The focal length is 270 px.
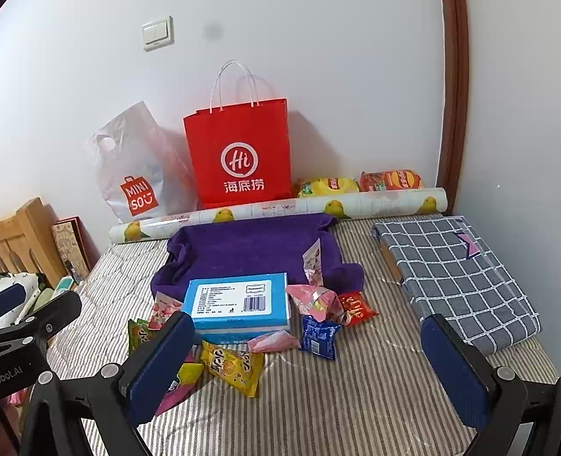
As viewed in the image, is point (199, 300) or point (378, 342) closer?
point (378, 342)

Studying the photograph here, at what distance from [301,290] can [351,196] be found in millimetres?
312

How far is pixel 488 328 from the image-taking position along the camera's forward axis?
0.292m

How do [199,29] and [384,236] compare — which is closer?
[384,236]

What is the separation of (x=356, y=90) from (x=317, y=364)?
64.0 centimetres

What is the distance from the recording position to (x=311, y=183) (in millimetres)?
676

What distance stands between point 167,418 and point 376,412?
0.881 feet

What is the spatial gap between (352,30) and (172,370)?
75.1 centimetres

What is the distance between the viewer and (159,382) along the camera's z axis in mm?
77

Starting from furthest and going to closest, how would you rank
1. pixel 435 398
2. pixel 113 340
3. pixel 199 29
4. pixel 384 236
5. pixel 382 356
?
1. pixel 199 29
2. pixel 384 236
3. pixel 113 340
4. pixel 382 356
5. pixel 435 398

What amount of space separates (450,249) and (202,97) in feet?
2.267

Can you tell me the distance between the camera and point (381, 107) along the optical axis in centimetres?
64.3

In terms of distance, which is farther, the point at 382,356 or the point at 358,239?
the point at 358,239

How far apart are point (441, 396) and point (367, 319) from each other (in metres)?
0.168

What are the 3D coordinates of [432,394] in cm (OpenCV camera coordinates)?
(18.9, 21.3, 25.2)

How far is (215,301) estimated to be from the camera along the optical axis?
366 mm

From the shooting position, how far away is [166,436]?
242 millimetres

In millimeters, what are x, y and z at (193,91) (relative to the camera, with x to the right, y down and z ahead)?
(-236, -359, 619)

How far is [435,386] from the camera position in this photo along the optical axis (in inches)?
10.21

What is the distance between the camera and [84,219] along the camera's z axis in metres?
0.804

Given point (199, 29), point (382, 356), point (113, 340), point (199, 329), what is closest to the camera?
point (382, 356)

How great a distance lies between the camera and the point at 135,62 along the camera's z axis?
55.8 cm

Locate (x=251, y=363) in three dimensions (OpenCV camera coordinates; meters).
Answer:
(-0.041, 0.174, 0.314)
